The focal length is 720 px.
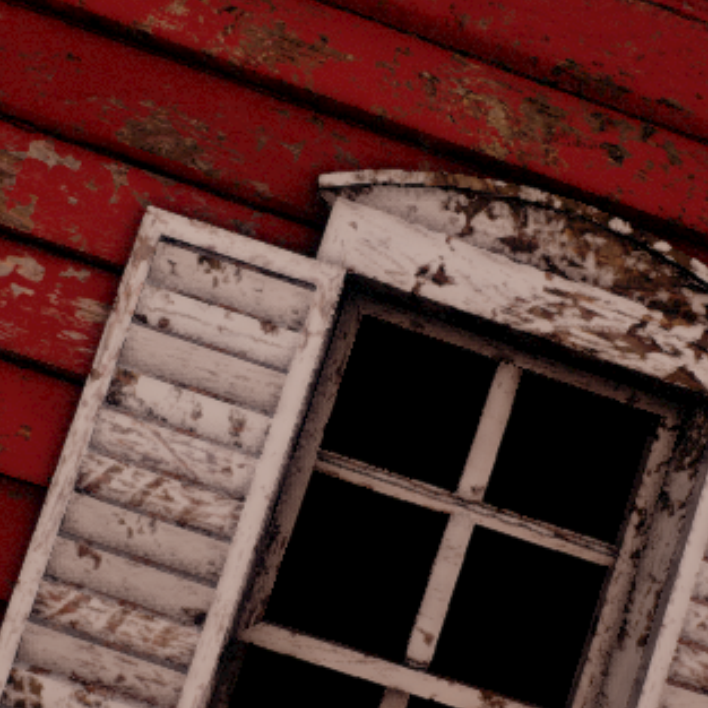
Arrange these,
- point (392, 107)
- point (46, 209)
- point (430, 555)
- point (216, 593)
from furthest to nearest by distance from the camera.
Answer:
point (430, 555)
point (392, 107)
point (46, 209)
point (216, 593)

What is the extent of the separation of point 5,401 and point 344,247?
682 millimetres

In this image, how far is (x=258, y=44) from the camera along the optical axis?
1.40m

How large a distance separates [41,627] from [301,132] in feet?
3.35

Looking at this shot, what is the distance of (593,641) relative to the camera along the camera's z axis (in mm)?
1409

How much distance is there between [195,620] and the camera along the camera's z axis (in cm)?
124

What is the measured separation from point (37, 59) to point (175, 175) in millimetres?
328

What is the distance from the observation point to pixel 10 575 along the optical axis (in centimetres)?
125

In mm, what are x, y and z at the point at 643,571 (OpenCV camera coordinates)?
(553, 423, 1412)

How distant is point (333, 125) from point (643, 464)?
2.96ft

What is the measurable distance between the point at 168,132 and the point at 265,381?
1.66 ft

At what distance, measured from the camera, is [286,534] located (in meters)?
1.35

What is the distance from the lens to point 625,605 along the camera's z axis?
4.67ft

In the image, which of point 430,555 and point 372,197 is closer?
point 372,197

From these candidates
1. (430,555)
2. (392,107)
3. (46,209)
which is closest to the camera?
(46,209)

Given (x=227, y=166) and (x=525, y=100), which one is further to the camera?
(x=525, y=100)

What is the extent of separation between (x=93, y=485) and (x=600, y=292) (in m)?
0.99

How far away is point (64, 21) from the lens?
4.49ft

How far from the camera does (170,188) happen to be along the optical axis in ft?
4.48

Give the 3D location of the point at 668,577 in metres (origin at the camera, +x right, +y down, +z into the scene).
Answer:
(0.58, 0.42, 1.36)

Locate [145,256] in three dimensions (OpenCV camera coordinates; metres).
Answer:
(-0.38, -0.17, 1.29)

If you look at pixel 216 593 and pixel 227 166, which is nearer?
pixel 216 593

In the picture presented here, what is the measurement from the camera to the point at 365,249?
1341 millimetres
